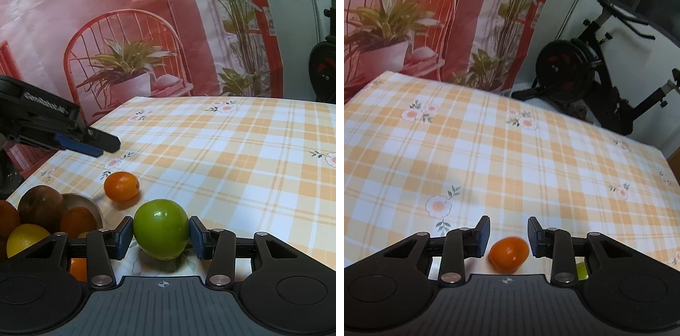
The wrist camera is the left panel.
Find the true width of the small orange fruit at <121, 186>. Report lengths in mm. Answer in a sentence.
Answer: The width of the small orange fruit at <121, 186> is 41 mm.
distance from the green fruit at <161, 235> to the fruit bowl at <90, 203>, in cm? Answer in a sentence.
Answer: The vector from the green fruit at <161, 235> to the fruit bowl at <90, 203> has a length of 11.5 cm.
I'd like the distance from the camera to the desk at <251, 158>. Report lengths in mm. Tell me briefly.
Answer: The depth of the desk at <251, 158> is 223 mm.
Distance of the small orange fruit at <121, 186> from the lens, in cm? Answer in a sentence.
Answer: The small orange fruit at <121, 186> sits 21.6 cm from the camera.
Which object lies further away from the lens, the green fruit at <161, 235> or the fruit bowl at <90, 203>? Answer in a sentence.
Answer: In terms of distance to the camera, between the green fruit at <161, 235> and the fruit bowl at <90, 203> the larger belongs to the fruit bowl.
